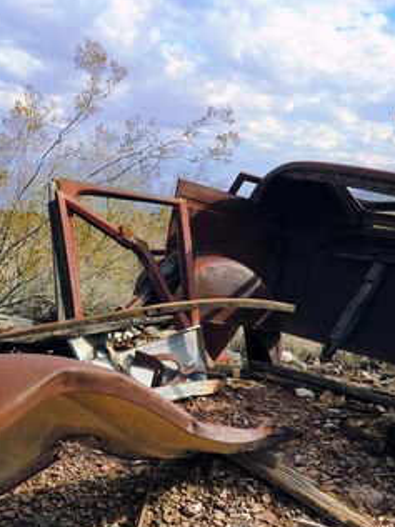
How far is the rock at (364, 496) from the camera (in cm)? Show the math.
Edges: (348, 490), (384, 500)
Real span ≈ 18.1 cm
Span in pixels = √((384 − 348)² + (500 − 490)²) = 37 px
Focal length ≈ 770 px
Depth = focal length × real span ÷ span in pixels = 770 × 18.1 ÷ 37 = 376.7 cm
